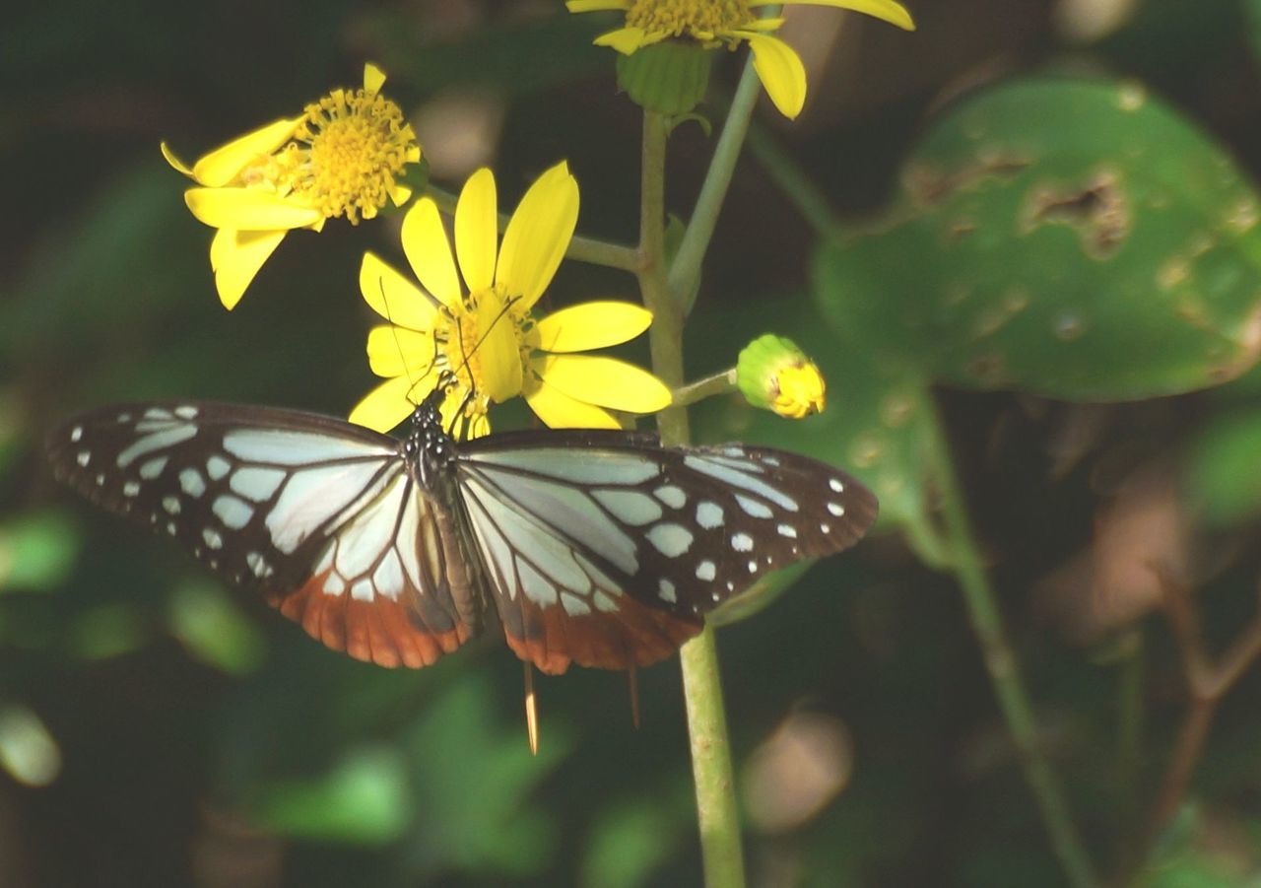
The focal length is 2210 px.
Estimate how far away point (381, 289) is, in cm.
26.8
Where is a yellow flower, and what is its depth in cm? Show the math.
Position in the image: (497, 319)
Edge pixels: (361, 269), (669, 390)
Span in pixels = sqrt((669 - 361)**2 + (390 - 269)**2) = 331 px
Physical span ~ 3.8 cm
Distance from the camera = focal length * physical span / span in pixels = 2210 * 3.8 / 331 = 25.4 cm
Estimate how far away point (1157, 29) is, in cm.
35.7
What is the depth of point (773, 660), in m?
0.349
